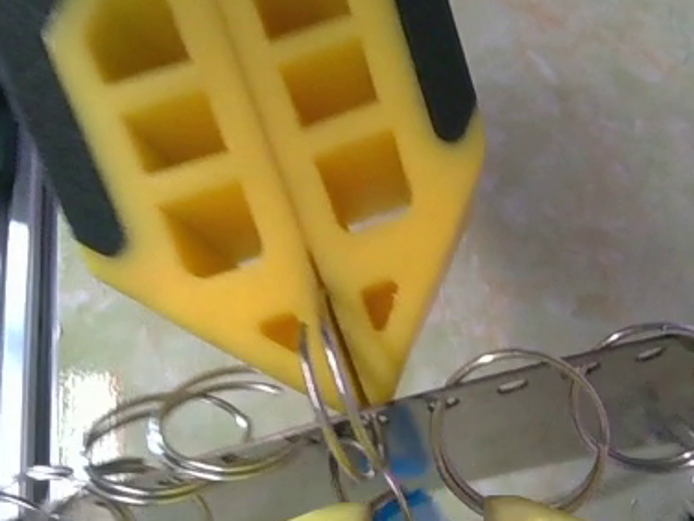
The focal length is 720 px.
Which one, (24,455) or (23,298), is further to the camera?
(23,298)

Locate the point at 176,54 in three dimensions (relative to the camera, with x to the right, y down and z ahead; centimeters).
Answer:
(-2.1, -2.6, 9.2)

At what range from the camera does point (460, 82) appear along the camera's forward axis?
87 millimetres

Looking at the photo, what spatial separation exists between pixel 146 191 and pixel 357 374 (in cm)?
3.4

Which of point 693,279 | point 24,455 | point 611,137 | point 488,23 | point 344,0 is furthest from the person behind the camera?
point 488,23

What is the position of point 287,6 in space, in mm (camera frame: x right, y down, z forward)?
(-7, -32, 90)

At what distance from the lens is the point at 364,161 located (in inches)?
3.57

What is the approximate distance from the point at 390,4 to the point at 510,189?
0.292m

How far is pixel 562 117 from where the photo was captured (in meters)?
0.388

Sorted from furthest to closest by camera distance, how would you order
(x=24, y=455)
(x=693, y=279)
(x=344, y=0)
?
(x=693, y=279), (x=24, y=455), (x=344, y=0)

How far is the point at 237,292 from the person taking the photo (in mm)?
91

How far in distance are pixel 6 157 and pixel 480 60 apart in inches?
10.22

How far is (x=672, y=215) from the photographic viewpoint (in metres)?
0.354

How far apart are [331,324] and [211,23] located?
0.127ft

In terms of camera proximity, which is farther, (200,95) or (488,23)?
(488,23)

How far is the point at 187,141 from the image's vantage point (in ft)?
0.304

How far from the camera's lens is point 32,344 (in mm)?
334

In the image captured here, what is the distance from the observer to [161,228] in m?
0.089

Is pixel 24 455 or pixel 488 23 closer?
pixel 24 455

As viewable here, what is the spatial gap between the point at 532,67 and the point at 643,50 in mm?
70

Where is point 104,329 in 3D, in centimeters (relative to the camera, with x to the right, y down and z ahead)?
(-10.8, 3.1, 33.4)

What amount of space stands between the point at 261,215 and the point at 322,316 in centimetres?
1.5

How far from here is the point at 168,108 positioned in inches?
3.44
